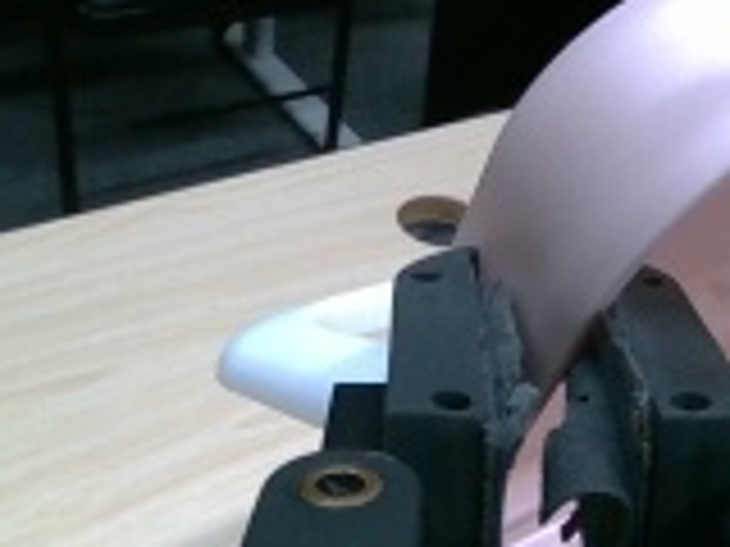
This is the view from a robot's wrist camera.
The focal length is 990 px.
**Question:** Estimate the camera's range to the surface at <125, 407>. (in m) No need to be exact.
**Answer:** about 0.43 metres

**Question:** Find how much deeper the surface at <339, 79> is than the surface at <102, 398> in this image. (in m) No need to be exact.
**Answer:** about 1.09 metres

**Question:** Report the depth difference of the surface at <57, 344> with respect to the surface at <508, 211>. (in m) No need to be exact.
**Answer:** about 0.35 metres

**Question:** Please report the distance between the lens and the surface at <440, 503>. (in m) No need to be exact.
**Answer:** about 0.08 metres

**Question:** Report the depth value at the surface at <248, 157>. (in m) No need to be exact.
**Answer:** about 1.76 metres

